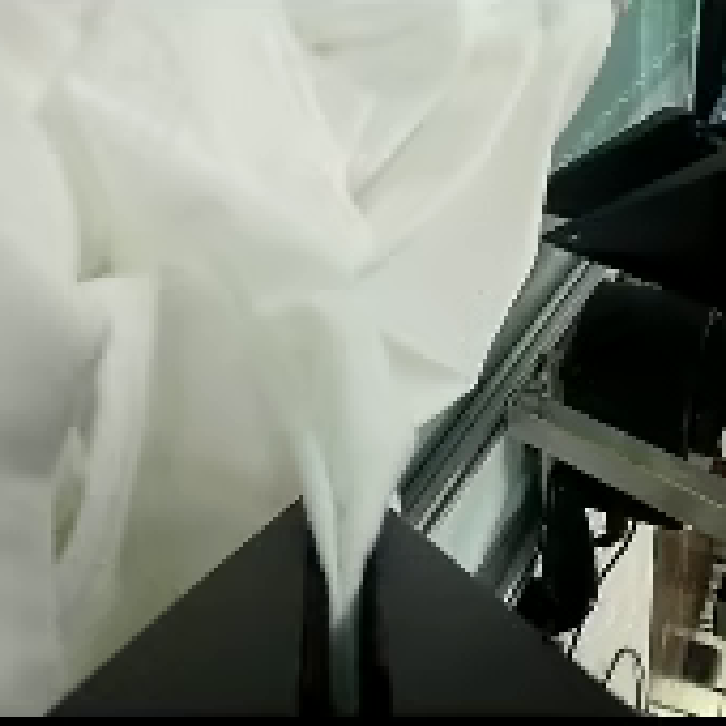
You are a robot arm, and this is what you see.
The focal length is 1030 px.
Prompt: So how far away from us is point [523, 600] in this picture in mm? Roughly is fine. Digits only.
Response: 622

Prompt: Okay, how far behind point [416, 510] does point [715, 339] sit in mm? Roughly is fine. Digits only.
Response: 104

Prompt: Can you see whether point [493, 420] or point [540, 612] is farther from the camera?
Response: point [540, 612]

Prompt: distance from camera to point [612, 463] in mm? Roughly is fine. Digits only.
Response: 487

